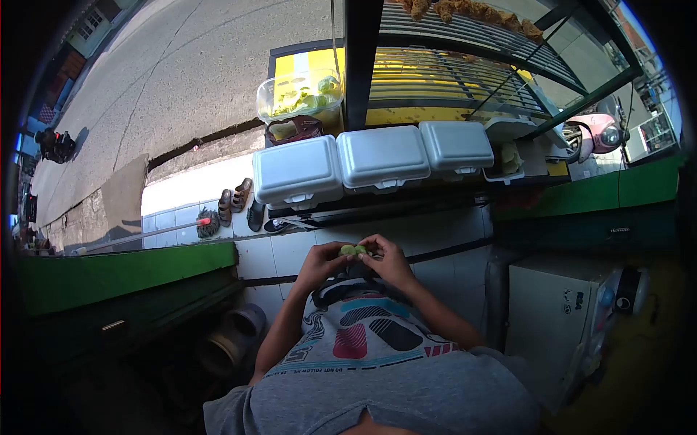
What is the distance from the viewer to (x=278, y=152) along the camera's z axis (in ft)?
1.40

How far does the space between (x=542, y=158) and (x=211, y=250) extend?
1.58 metres

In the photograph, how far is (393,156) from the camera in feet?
1.41

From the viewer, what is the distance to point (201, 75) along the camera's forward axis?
58.33 inches

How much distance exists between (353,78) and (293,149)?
193 millimetres

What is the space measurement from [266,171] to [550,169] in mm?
933

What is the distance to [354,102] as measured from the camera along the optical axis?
0.38m

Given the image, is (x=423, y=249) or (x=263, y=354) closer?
(x=263, y=354)

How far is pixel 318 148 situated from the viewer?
0.43 m

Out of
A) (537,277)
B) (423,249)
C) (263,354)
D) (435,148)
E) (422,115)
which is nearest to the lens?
(263,354)

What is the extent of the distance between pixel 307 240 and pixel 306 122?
952mm

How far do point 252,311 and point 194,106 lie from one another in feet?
5.94

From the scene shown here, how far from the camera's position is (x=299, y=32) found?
1.53 metres

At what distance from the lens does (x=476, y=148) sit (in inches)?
17.45

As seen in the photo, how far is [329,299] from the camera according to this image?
0.48 metres

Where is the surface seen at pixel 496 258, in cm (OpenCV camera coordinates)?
(104.3, 31.9, 135.8)

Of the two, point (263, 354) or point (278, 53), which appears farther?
point (278, 53)

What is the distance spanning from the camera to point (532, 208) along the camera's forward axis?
2.549 feet

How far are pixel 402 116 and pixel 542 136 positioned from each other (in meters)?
0.59

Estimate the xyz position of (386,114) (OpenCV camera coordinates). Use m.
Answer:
(0.090, -0.268, 0.550)

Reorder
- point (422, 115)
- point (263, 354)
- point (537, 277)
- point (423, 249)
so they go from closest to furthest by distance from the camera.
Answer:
point (263, 354) → point (422, 115) → point (537, 277) → point (423, 249)

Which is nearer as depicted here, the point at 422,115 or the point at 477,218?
the point at 422,115

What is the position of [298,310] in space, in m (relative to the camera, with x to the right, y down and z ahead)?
(-0.108, 0.191, 0.404)
